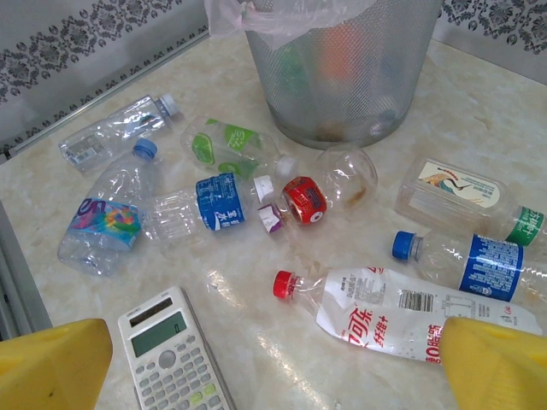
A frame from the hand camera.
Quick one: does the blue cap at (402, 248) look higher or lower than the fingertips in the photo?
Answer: Higher
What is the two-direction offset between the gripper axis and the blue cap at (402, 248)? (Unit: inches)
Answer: Right: 5.3 in, then down: 4.7 in
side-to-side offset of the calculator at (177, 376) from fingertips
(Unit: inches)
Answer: Left: 3.8 in
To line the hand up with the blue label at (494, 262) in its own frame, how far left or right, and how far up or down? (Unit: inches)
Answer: Right: 7.9 in, then down: 4.0 in
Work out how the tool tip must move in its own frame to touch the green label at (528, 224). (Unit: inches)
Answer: Right: 9.8 in, then down: 3.2 in, then forward: 8.5 in
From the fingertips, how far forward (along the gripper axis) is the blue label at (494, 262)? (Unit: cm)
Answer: Roughly 18.1 cm
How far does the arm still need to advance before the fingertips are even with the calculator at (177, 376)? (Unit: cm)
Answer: Roughly 15.8 cm
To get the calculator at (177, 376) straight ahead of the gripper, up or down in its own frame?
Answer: Down
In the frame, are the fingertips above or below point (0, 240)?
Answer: Below
